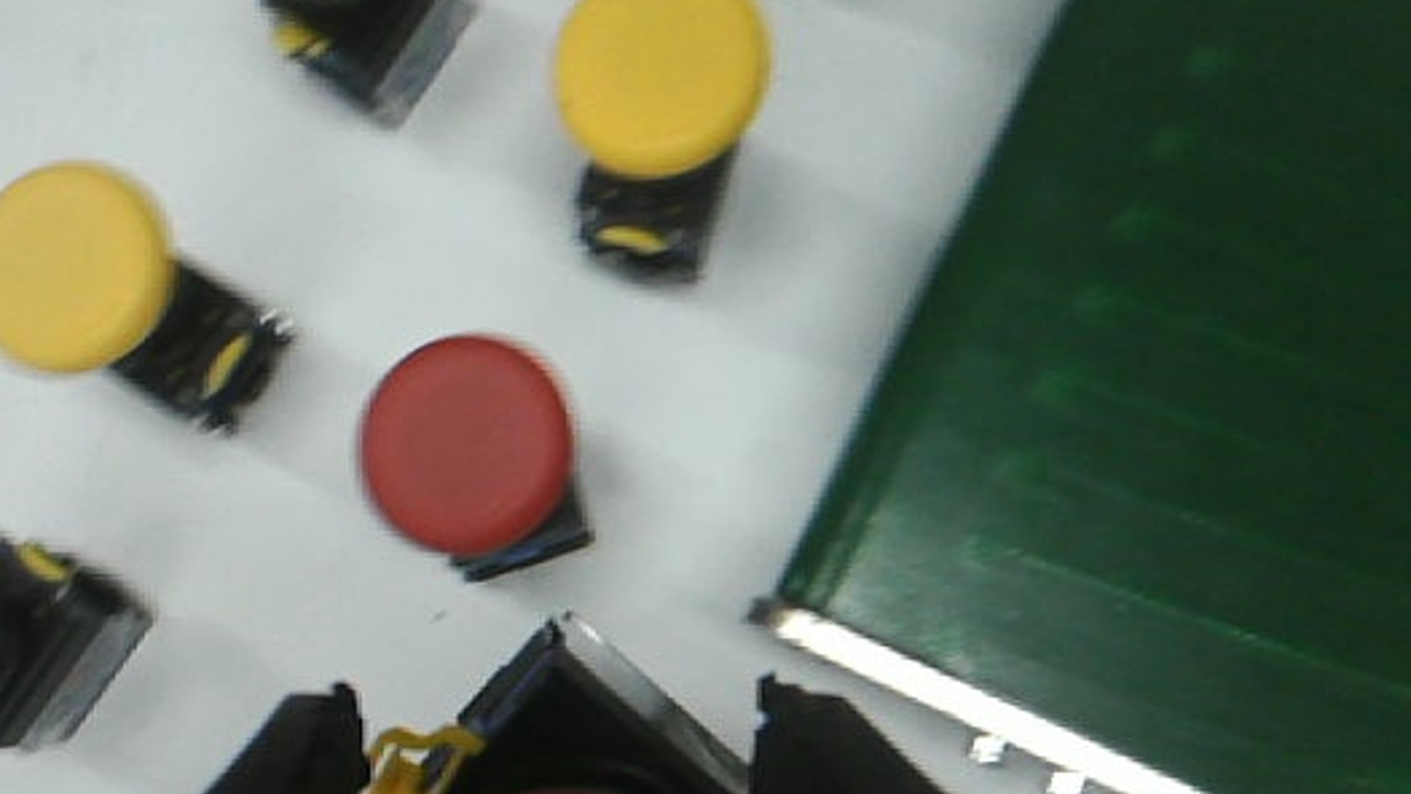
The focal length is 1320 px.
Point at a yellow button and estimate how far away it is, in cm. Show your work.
Position in the image: (663, 57)
Opposite edges: (556, 68), (768, 68)
Span in pixels = 768 - 556 = 212 px
Actual span ≈ 3.7 cm
Depth = focal length × actual span / span in pixels = 1320 × 3.7 / 212 = 23.0 cm
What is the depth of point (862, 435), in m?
0.230
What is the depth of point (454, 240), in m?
0.310
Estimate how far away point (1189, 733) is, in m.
0.215
